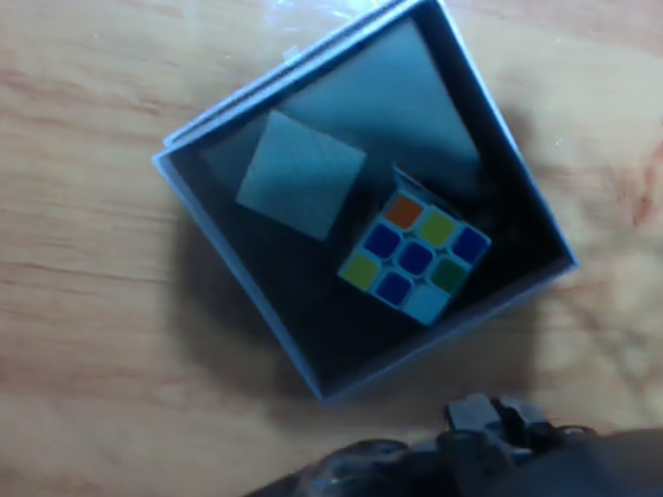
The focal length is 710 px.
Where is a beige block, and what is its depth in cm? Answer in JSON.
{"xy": [303, 173], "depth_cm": 34.5}
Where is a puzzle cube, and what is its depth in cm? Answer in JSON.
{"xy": [412, 255], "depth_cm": 35.1}
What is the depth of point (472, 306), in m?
0.363
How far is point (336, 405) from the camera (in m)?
0.447
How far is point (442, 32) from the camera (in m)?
0.343
